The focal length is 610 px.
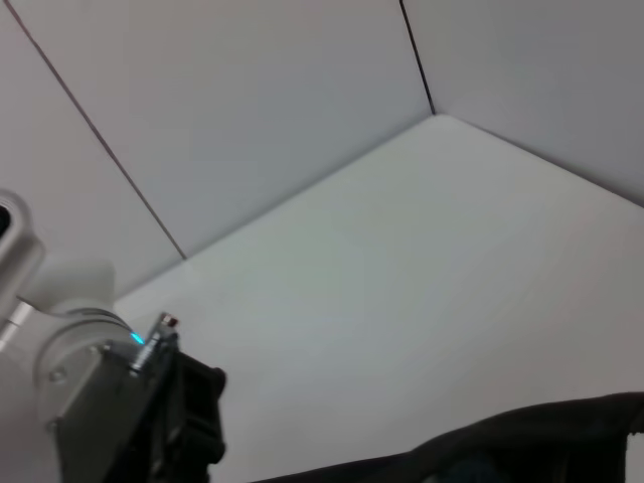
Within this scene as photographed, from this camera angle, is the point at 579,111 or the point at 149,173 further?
the point at 149,173

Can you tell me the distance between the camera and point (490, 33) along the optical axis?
24.99 inches

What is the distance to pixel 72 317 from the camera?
0.285 metres

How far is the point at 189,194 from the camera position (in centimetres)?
76.5

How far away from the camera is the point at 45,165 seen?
68.2 centimetres

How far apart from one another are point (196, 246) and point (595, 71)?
0.509 metres

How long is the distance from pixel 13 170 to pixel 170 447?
0.600 metres

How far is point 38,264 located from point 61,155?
0.439 meters

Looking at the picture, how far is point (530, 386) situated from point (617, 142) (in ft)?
0.812

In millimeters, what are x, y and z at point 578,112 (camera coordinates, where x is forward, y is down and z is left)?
(585, -125, -237)

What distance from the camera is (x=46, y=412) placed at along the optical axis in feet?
0.829

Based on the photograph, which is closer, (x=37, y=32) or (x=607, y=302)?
(x=607, y=302)

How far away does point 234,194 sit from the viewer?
78.9 cm

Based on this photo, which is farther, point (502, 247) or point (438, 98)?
point (438, 98)

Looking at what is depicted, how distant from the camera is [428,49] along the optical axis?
766mm

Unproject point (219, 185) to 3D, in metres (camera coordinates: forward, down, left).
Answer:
(0.775, -0.073, 0.139)

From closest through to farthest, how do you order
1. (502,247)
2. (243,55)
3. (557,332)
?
1. (557,332)
2. (502,247)
3. (243,55)

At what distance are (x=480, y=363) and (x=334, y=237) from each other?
0.260m

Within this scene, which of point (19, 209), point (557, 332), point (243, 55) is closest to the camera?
point (19, 209)

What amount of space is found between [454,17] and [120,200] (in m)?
0.438

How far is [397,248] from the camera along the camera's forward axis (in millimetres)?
652

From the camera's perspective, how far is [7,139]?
0.655m

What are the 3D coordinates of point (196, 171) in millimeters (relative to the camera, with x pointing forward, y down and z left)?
(755, -89, 164)
